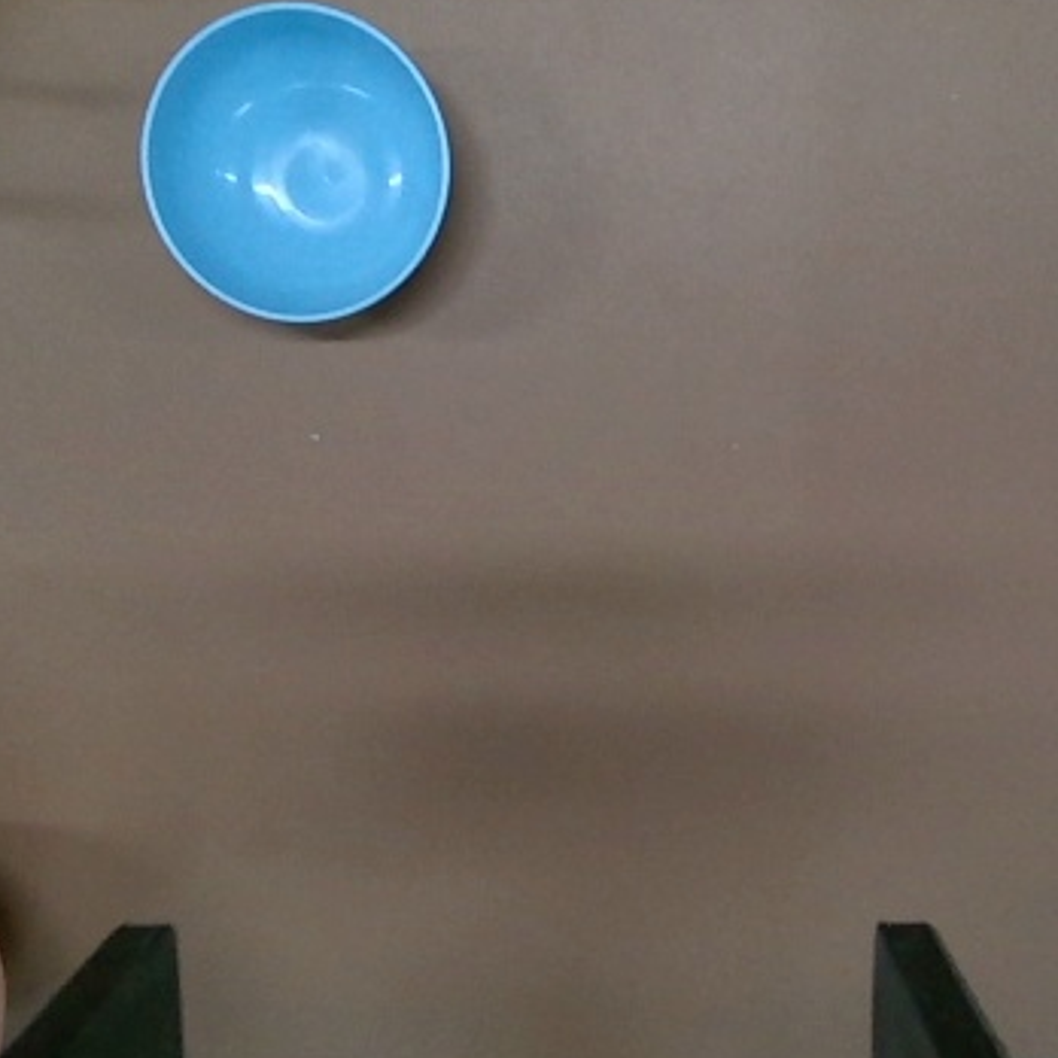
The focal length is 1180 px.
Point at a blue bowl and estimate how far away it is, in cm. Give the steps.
Location: (296, 138)
Edge pixels: (294, 4), (294, 320)
Size in the image = 320 - 4 = 316 px
Physical size ≈ 13.5 cm
Depth = focal length · physical size / size in the image = 1180 · 13.5 / 316 = 50.4 cm
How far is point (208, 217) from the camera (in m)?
0.535
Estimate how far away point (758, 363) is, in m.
0.570
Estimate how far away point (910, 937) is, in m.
0.142
